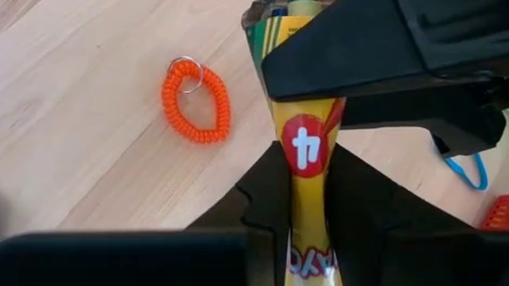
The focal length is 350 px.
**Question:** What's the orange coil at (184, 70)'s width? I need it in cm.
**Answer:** 4.3

